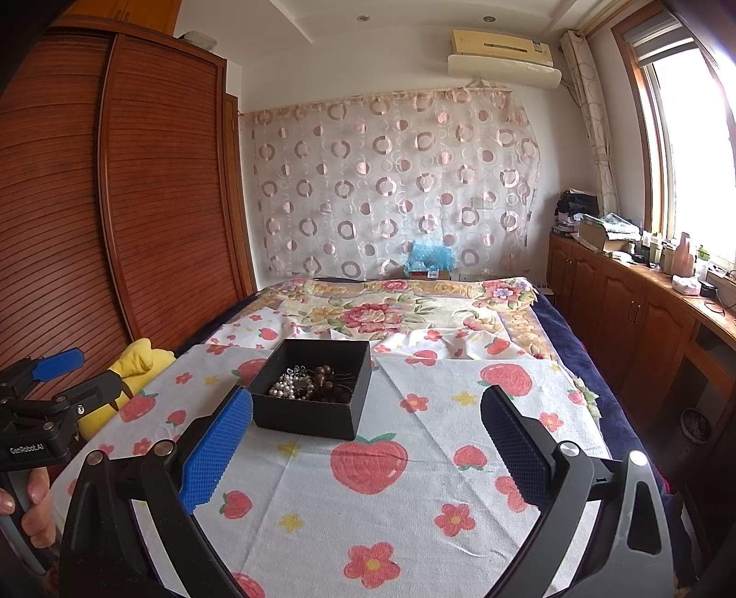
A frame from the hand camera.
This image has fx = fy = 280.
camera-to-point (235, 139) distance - 1.86 m
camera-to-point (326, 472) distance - 0.25 m
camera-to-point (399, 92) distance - 1.65 m
